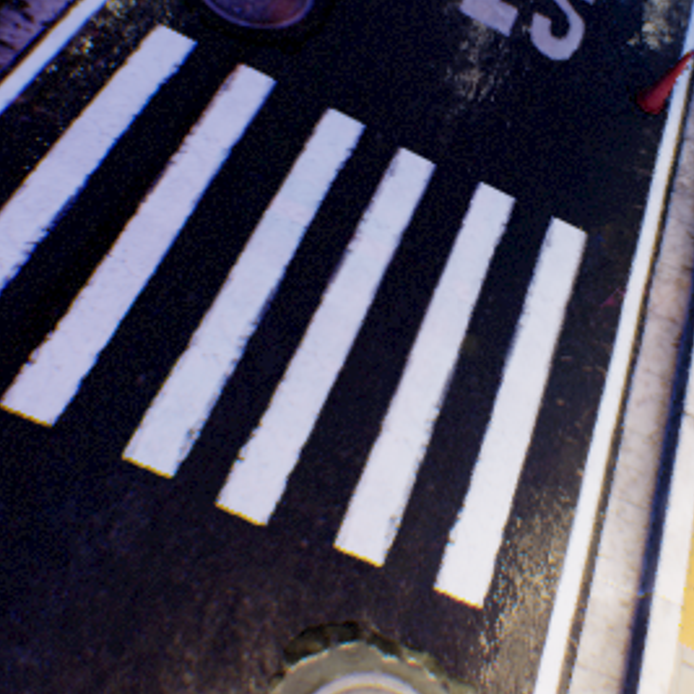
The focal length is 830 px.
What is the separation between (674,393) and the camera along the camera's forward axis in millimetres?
6728

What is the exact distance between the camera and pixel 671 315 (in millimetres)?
7002

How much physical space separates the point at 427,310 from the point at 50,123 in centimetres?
314

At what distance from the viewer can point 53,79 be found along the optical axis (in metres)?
6.60

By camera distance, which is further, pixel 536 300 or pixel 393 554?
pixel 536 300

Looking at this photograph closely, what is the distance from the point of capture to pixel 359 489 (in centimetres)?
602

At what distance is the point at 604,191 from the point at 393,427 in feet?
9.97

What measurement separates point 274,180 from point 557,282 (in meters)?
2.49

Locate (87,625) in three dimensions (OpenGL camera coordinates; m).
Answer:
(-1.38, -1.48, -5.48)

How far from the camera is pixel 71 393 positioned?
19.3 feet

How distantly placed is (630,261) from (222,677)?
14.4ft

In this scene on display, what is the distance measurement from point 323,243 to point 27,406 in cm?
223

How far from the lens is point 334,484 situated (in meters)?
6.00

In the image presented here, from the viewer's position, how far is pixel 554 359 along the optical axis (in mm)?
6647

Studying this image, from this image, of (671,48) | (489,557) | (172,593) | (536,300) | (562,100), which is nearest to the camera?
(172,593)

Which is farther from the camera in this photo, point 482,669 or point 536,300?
point 536,300

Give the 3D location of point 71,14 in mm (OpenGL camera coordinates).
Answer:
(-2195, 2720, -6826)

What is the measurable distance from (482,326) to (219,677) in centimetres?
288

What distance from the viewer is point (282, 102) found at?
6950 mm

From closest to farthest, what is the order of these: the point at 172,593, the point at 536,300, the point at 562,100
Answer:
the point at 172,593 < the point at 536,300 < the point at 562,100

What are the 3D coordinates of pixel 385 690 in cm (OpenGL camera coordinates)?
(31, -201, -565)

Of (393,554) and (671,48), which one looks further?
(671,48)

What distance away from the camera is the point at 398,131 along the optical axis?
7.10 metres
